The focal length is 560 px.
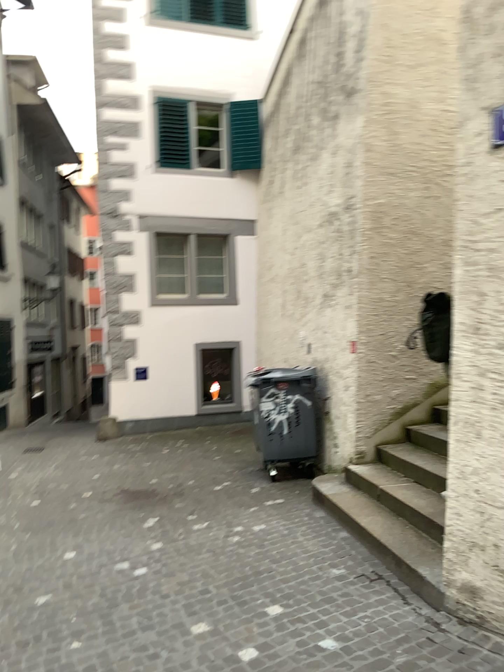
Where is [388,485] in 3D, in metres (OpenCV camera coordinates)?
(1.19, 1.33, 4.89)

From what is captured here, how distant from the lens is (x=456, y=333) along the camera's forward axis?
3.14m

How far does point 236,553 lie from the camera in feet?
14.3

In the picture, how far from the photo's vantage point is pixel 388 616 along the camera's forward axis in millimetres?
3223

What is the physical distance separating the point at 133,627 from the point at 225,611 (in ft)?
1.86

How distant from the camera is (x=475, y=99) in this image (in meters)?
3.11

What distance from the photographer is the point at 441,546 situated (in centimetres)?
376

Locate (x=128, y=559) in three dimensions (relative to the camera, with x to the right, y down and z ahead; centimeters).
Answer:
(-100, 180, 447)

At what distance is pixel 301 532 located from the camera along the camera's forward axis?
468cm

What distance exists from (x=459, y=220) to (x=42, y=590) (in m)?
3.78

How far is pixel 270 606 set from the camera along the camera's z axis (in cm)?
348

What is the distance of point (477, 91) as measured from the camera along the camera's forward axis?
310 cm

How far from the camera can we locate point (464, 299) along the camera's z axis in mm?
3115

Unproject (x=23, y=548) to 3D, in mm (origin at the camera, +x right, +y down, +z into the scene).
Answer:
(-2030, 1899, 4938)

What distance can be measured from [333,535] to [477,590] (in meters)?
1.72
